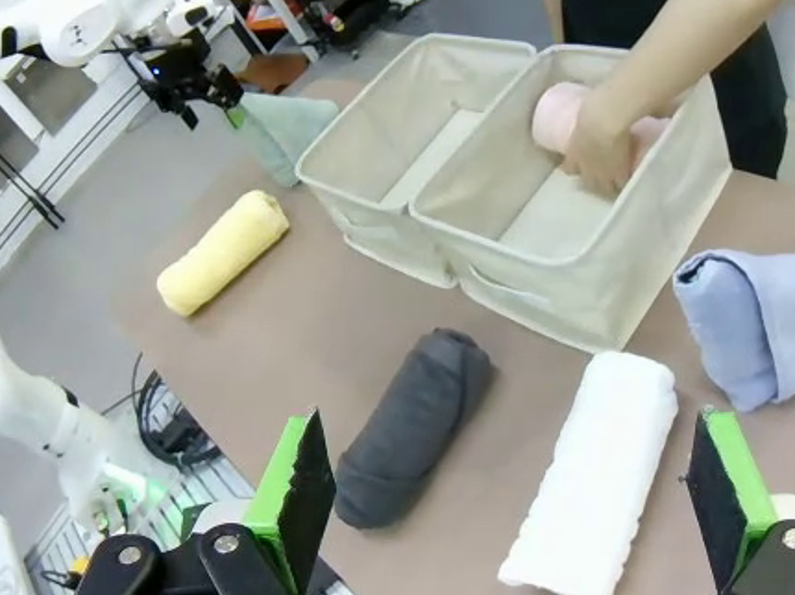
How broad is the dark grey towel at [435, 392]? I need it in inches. Approx. 3.0in.
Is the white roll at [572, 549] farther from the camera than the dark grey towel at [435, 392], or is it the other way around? The dark grey towel.
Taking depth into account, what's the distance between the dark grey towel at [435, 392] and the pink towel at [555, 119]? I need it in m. Approx. 0.338m.
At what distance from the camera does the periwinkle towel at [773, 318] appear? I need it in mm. Approx. 470mm.
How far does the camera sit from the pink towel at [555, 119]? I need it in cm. Approx. 75.5cm.
